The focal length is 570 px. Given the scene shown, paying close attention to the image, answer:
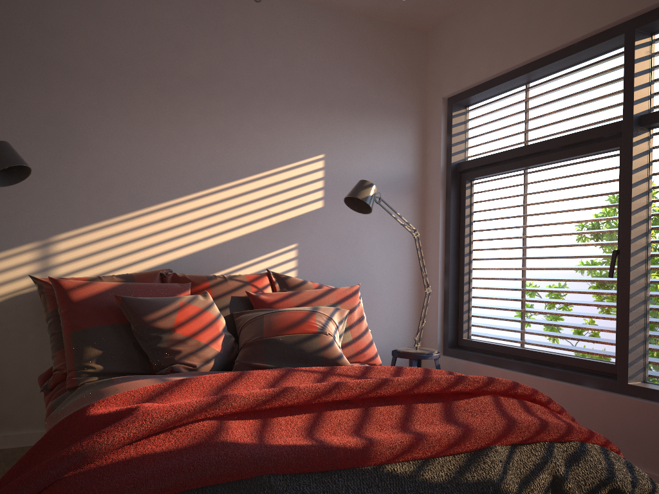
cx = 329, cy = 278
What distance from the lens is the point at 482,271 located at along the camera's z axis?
4.10 meters

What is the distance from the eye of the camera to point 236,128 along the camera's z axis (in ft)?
12.4

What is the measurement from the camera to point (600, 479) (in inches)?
75.9

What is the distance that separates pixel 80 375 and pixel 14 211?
3.88 ft

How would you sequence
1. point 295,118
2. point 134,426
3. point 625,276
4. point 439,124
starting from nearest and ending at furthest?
point 134,426 < point 625,276 < point 295,118 < point 439,124

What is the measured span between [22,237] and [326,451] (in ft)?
8.11

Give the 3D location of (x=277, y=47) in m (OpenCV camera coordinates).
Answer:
(-0.35, -1.58, 3.89)

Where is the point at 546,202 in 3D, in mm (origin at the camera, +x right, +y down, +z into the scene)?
(1365, -478, 3582)

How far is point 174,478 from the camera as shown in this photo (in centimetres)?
144

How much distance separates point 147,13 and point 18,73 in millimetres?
845

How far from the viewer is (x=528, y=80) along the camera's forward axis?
3.70 metres

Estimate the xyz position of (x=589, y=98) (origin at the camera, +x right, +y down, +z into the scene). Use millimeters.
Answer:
(1507, -1043, 3307)

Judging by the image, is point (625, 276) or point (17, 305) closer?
point (625, 276)

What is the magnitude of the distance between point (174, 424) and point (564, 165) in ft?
9.32

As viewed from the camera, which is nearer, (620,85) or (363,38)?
(620,85)

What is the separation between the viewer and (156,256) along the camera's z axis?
3.56m

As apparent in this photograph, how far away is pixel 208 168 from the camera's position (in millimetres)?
3697

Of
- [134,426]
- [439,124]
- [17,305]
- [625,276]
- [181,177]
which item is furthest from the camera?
[439,124]

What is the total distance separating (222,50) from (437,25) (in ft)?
5.54

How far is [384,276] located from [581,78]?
1835 millimetres

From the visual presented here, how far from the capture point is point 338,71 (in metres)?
4.10

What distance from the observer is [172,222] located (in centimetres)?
360
